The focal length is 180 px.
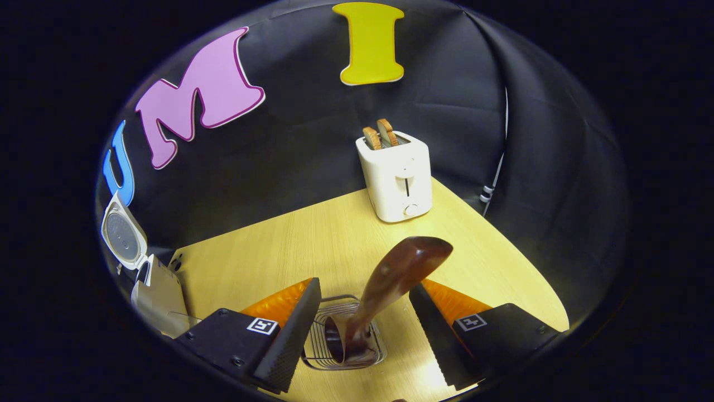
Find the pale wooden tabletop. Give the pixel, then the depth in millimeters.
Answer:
(290, 245), 382 millimeters

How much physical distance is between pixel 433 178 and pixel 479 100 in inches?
12.51

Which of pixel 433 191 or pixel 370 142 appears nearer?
pixel 370 142

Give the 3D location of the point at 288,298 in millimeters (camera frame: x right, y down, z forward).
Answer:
(-48, 72, 102)

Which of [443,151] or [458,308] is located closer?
[458,308]

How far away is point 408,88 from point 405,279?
1.520ft

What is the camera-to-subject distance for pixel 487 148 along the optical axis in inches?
16.61

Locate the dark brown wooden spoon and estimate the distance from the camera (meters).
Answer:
[391, 278], 0.086 meters

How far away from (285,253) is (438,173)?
49.1 cm

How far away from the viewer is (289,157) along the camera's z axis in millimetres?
380

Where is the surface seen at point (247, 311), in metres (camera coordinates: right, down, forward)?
(-0.068, 0.074, 0.076)

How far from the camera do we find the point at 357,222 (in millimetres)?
401

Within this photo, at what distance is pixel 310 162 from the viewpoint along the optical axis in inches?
16.12

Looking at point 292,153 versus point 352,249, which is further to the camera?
point 292,153

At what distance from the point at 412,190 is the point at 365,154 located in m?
0.114

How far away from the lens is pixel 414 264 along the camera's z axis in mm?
79

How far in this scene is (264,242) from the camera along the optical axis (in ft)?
1.346

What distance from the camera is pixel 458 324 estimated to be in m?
0.060

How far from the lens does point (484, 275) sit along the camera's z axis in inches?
8.53

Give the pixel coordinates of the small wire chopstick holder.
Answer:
[344, 340]
